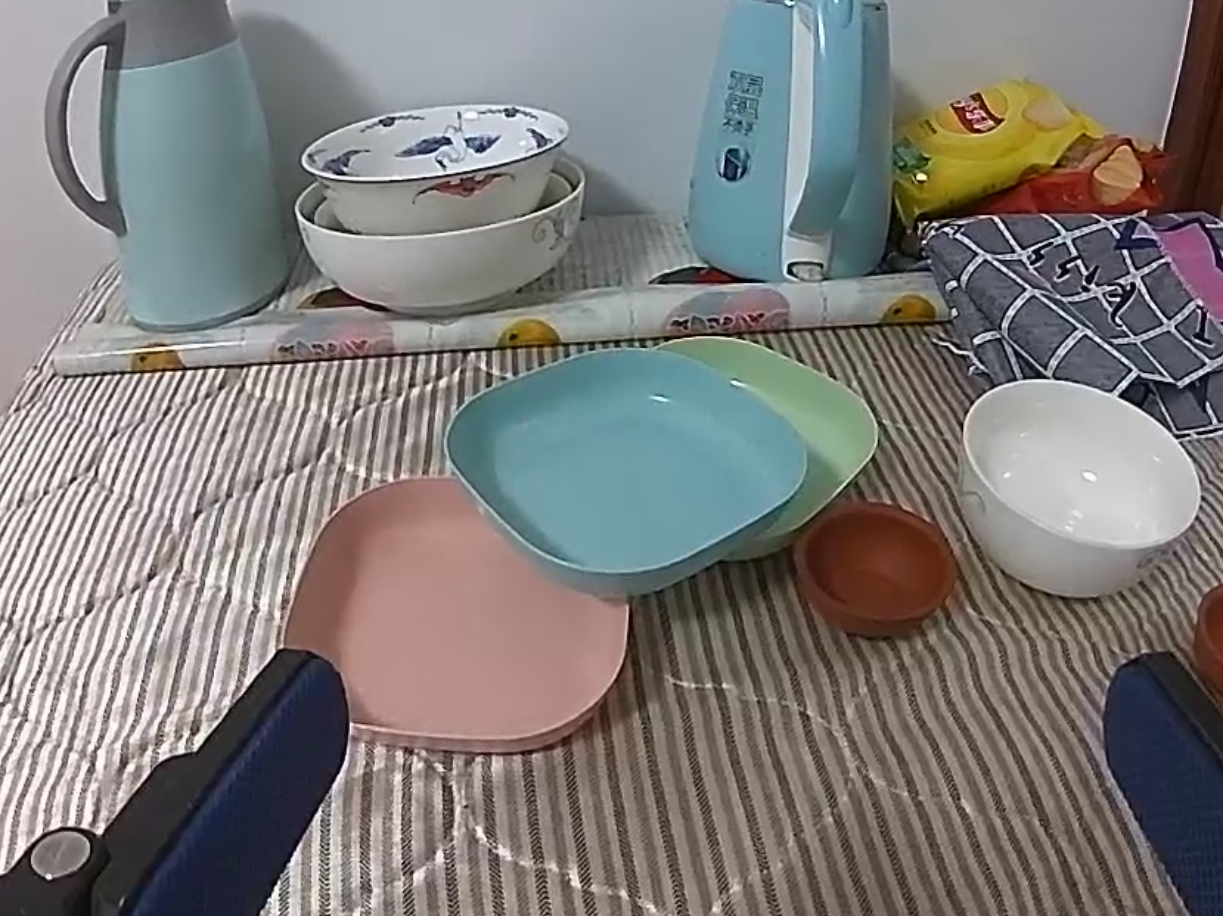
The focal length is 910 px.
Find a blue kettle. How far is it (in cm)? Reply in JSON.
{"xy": [788, 196], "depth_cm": 57.6}
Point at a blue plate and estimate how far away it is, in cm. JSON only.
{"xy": [624, 469], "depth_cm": 42.0}
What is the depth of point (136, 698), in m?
0.317
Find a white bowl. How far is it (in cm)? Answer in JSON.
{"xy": [1076, 490], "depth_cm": 44.5}
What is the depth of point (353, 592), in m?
0.376
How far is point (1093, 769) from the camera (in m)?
0.331
